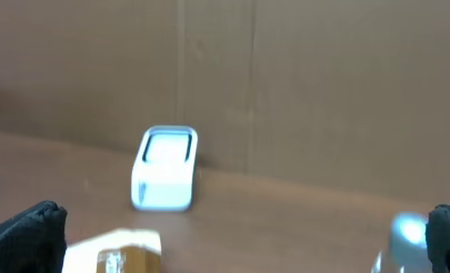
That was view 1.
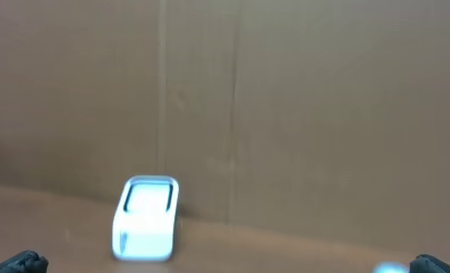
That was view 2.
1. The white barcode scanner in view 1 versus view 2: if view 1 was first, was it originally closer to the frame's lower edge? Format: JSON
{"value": "no"}
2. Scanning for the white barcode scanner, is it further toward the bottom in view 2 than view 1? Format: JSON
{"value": "yes"}
